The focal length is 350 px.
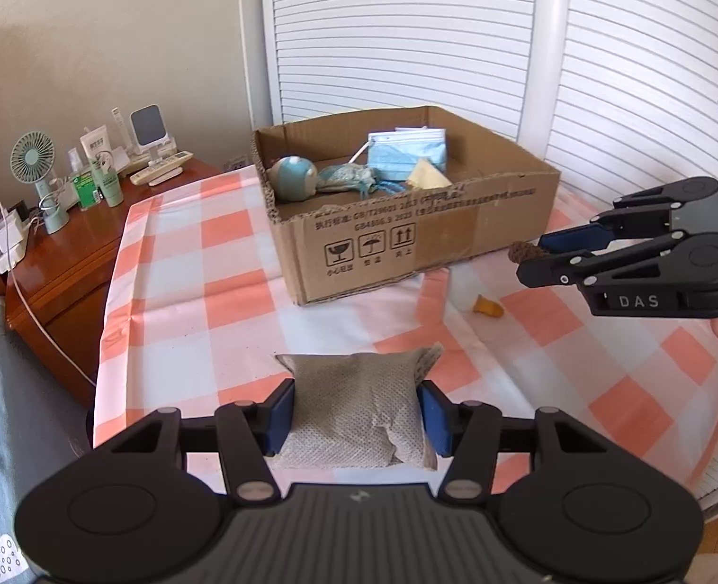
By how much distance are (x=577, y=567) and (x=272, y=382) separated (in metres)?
0.21

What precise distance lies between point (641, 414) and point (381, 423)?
20.4 centimetres

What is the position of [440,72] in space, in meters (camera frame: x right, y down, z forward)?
(0.150, -0.407, 0.553)

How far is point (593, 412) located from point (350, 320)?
18.8 centimetres

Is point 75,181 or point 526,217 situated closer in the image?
point 526,217

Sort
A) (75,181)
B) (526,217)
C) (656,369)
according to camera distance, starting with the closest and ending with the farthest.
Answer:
(656,369), (526,217), (75,181)

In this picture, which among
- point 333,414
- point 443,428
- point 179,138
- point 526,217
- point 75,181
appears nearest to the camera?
point 443,428

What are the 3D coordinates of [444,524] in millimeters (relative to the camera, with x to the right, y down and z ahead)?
(14, 39, 49)

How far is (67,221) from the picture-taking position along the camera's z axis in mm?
520

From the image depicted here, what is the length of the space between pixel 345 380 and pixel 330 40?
0.82 metres

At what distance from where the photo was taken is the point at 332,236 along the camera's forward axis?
0.23 m

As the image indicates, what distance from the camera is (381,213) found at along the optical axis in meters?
0.23

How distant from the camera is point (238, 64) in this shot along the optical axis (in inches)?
32.22

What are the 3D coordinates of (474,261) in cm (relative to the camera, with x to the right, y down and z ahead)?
(10.4, -2.8, 30.5)

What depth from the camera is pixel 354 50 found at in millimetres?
649

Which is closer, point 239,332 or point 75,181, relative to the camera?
point 239,332

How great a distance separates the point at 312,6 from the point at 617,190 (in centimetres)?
75.8

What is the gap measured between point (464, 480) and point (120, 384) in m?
0.25

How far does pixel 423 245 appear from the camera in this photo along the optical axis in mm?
269

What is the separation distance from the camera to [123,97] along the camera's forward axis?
63.4 cm

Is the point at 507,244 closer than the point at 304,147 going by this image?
Yes

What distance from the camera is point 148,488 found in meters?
0.05

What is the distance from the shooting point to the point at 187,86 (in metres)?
0.75
